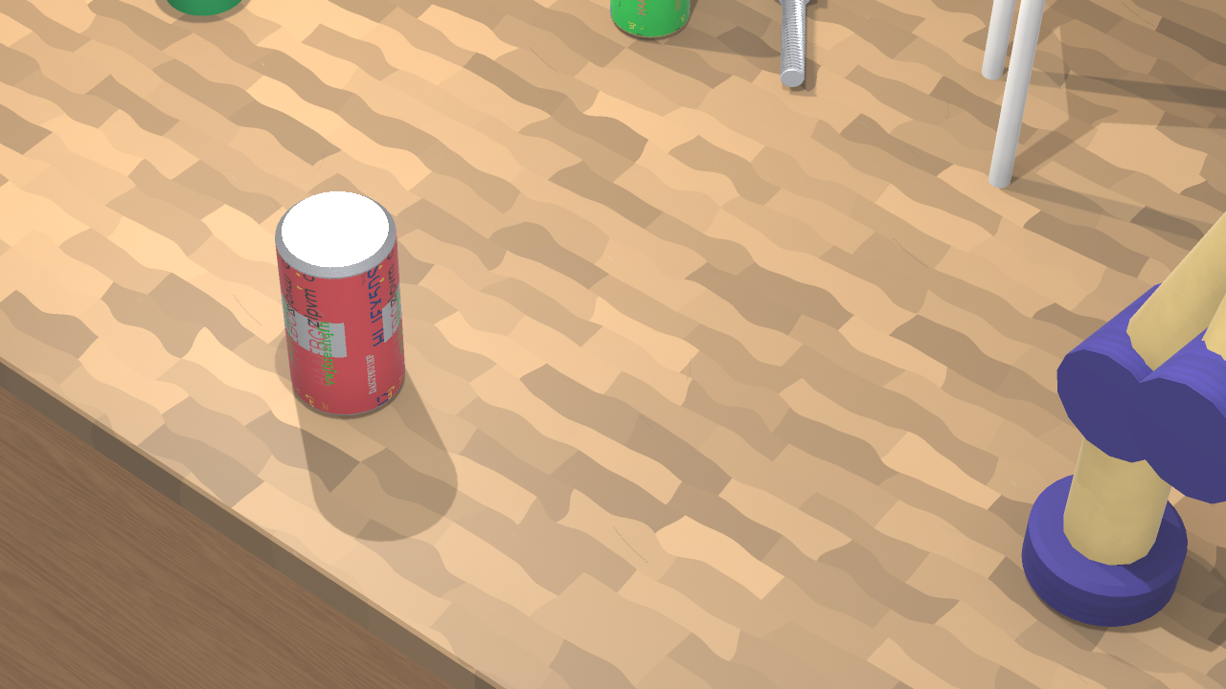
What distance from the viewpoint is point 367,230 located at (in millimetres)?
1354

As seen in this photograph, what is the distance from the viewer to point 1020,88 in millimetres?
1499

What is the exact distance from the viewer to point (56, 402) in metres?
1.435

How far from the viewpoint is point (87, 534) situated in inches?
91.86

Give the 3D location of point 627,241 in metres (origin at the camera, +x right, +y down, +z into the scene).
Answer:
(0.009, -0.063, 1.523)

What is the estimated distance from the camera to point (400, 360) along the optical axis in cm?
142.1

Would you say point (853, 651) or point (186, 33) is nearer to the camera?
point (853, 651)

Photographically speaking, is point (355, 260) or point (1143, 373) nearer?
point (1143, 373)

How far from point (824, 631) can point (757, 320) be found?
0.746 feet

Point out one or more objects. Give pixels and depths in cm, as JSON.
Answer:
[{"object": "can", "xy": [341, 301], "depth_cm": 134.9}]

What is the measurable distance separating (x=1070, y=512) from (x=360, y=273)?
1.311ft

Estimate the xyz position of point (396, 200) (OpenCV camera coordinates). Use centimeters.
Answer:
(-13.5, -8.9, 154.3)

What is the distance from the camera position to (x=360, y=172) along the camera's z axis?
1.559 m

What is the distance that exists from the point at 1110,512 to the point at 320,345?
43.8 cm

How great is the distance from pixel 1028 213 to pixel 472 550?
0.429m

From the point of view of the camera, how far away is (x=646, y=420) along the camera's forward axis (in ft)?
4.681

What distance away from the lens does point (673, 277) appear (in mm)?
1503

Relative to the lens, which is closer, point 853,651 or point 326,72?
point 853,651
